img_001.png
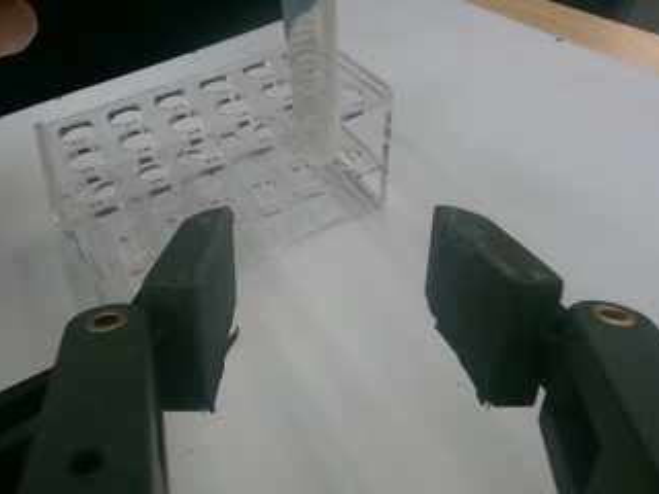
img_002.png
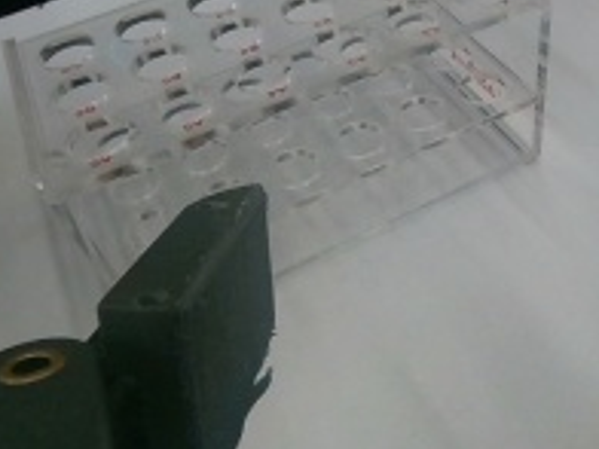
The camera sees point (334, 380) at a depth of 20.0 cm.
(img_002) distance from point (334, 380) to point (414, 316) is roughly 3.2 cm
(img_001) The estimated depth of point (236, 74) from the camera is 22.9 cm.
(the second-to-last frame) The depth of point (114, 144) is 19.6 cm.
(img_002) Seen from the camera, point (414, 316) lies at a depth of 20.9 cm.
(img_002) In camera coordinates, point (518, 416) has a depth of 17.8 cm.
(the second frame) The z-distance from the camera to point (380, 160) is 21.6 cm.
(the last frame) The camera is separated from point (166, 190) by 19.7 cm.
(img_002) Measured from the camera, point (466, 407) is 18.4 cm away.
